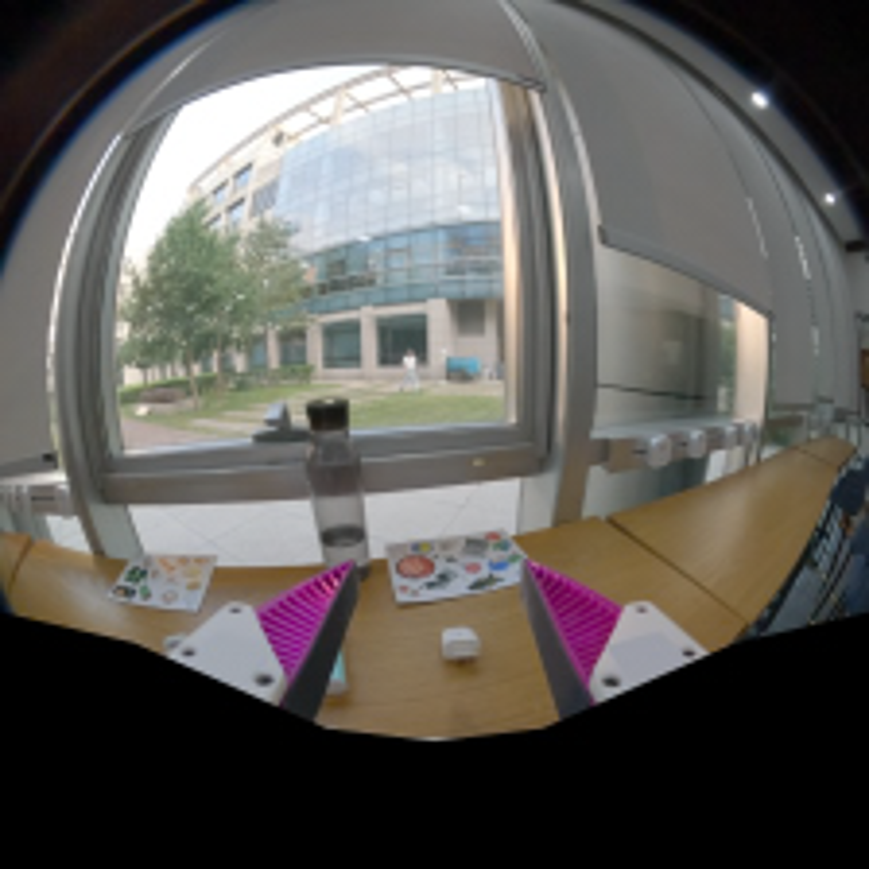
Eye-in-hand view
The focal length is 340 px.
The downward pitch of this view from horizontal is 14 degrees.
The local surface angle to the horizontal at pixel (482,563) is 1 degree.
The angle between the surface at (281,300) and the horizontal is 89 degrees.
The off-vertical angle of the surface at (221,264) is 1 degree.
